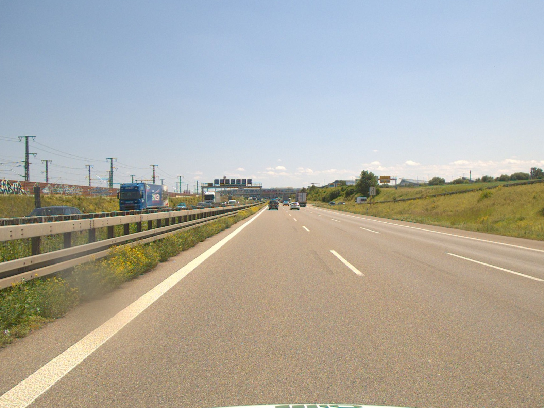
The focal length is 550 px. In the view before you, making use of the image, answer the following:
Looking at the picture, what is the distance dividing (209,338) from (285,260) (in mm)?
8194

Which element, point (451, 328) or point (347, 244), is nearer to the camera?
point (451, 328)

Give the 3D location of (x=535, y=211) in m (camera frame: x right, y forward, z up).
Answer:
(20.62, 42.29, -0.59)

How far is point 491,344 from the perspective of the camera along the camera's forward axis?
587cm

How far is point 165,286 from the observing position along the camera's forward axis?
9.99m

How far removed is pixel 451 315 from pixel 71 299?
5186 mm

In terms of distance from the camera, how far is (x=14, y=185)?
80995 millimetres

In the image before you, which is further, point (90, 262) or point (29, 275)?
point (90, 262)

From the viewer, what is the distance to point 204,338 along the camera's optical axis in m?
6.30

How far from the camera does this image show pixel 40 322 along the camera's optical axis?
270 inches

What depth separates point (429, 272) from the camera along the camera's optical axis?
12028 millimetres

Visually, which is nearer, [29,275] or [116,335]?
[116,335]

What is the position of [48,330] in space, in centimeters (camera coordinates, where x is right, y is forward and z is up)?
(-266, 662, -143)

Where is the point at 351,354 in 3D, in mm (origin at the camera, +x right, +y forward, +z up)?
(807, 5535, -1446)

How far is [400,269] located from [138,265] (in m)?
5.91

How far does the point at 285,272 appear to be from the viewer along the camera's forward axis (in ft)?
39.8

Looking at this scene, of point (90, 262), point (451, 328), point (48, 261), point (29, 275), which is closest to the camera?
point (451, 328)

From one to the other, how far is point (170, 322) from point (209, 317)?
0.55m

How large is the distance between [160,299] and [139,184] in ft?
188

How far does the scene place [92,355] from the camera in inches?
218

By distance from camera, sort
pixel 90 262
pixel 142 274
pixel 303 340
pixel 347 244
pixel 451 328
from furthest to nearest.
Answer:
1. pixel 347 244
2. pixel 142 274
3. pixel 90 262
4. pixel 451 328
5. pixel 303 340

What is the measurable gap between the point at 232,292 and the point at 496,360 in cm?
489

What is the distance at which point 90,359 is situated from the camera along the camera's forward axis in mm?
5349
